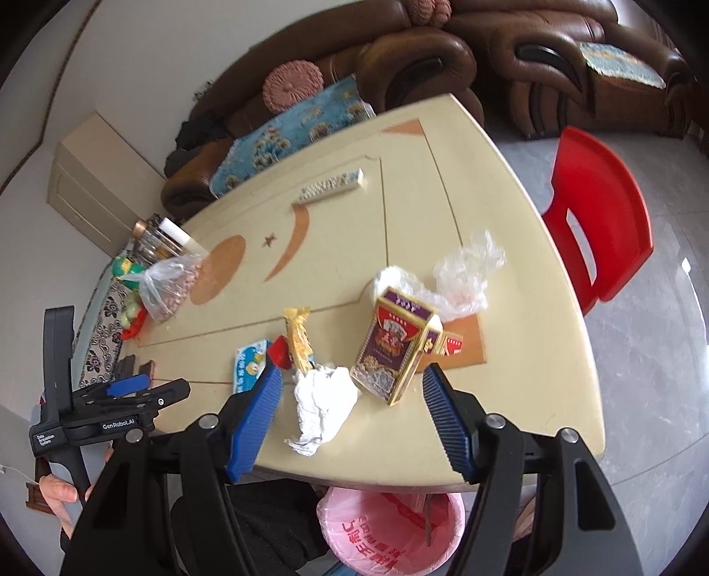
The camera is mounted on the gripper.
Compare the depth of the spot at (x=322, y=161) and the spot at (x=566, y=304); which is closer to the camera?

spot at (x=566, y=304)

How far from the camera would you say the crumpled white tissue at pixel (x=321, y=406) is, in mm? Number only.

247

Of the small red pack at pixel (x=451, y=344) and the pink bag at pixel (x=389, y=527), which sits deeper in the scene?

pink bag

Please report the distance between the lens and the spot at (x=563, y=406). Answer in mm. Number only.

182

Is the spot at (x=293, y=342) less than 500 millimeters out from the lens?

Yep

Camera-to-spot at (x=372, y=376) range, in mm? Number only.

264

Give me the depth of the spot at (x=373, y=493). Answer in mm. Number only.

525

Estimate the camera's range to the spot at (x=175, y=183). Answer in mm. Number only.

1273

